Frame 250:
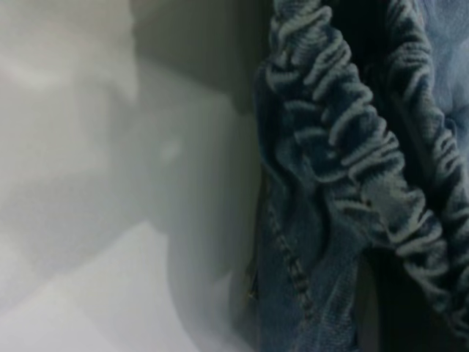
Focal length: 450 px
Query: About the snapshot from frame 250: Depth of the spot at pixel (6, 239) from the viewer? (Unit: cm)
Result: 14.7
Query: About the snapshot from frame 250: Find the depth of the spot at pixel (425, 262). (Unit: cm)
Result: 11.2
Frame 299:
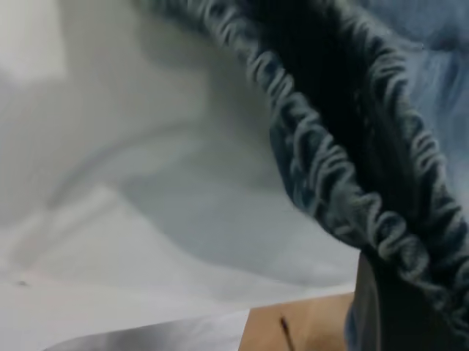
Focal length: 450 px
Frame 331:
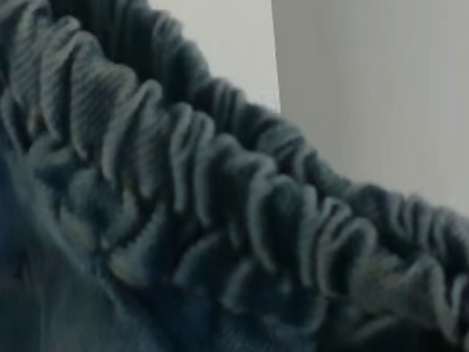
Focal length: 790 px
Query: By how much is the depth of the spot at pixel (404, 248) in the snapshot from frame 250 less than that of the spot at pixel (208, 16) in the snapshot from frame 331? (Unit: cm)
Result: 37.3
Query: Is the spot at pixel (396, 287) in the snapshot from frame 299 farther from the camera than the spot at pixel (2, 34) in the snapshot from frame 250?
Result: Nope
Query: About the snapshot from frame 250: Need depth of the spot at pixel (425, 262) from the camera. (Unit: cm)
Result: 11.1
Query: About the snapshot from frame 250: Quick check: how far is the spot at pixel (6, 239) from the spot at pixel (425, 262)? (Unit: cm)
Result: 12.6
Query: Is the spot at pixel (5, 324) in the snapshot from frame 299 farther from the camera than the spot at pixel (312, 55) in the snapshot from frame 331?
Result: Nope
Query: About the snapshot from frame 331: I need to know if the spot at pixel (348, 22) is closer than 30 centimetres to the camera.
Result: Nope
